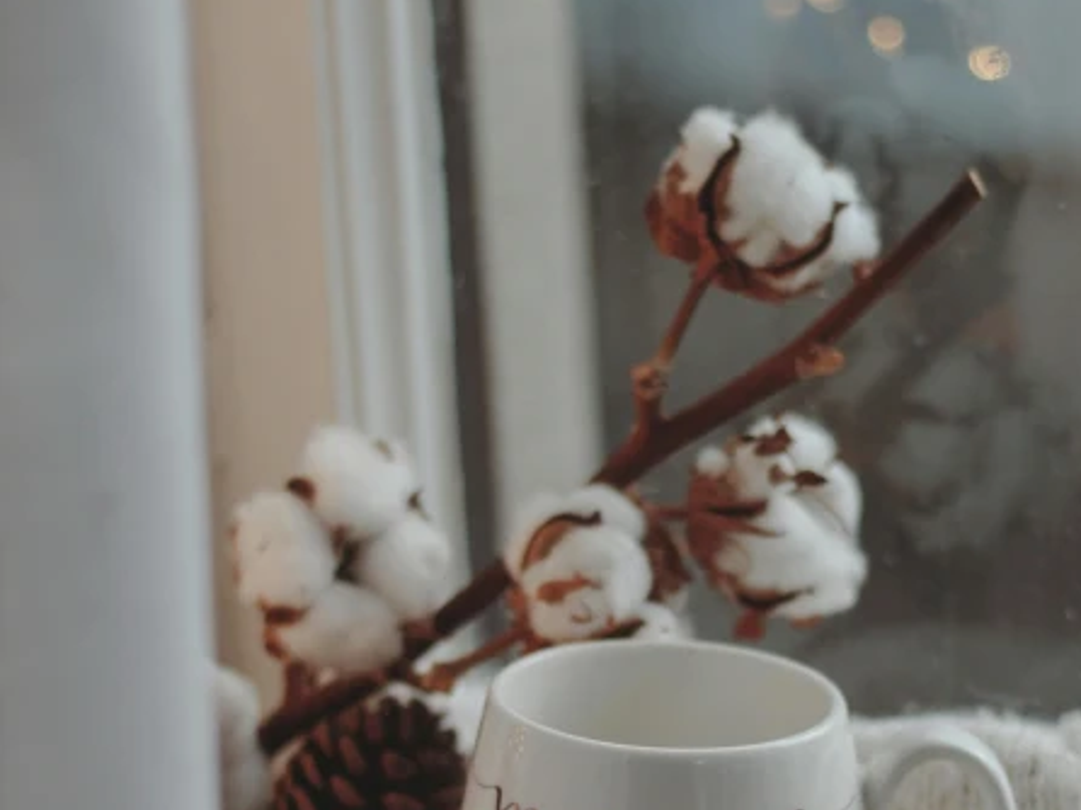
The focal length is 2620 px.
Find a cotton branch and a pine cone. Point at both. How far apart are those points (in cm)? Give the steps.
Cotton branch: at (667, 440), depth ≈ 65.4 cm
Pine cone: at (372, 799), depth ≈ 64.4 cm
Gap in the image plane ≈ 11.5 cm
Depth gap = 65.4 − 64.4 = 1.0 cm
Straight-line distance = √(gap in the image plane² + depth gap²) = √(11.5² + 1.0²) = 11.5 cm
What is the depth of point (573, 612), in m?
0.630
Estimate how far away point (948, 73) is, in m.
0.725
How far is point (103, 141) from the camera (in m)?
0.379
